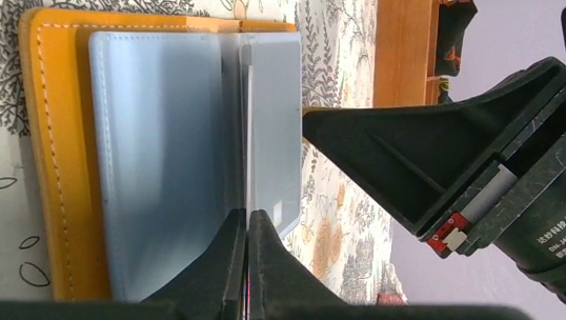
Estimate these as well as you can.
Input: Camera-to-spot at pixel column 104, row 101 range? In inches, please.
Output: about 4.0 inches
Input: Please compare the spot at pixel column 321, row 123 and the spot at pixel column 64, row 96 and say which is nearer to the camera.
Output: the spot at pixel column 64, row 96
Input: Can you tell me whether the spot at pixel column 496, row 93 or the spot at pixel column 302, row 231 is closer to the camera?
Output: the spot at pixel column 496, row 93
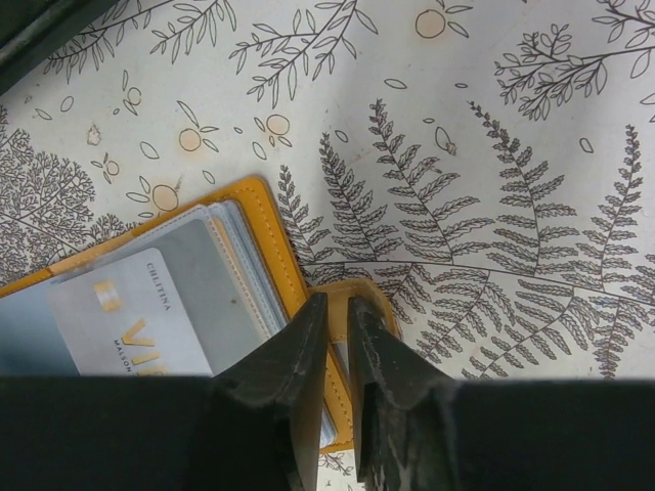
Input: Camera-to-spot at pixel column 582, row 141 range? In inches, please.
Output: about 4.9 inches
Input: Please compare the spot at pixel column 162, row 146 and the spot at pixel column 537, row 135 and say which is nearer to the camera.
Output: the spot at pixel column 537, row 135
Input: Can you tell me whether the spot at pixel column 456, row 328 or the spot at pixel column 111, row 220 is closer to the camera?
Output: the spot at pixel column 456, row 328
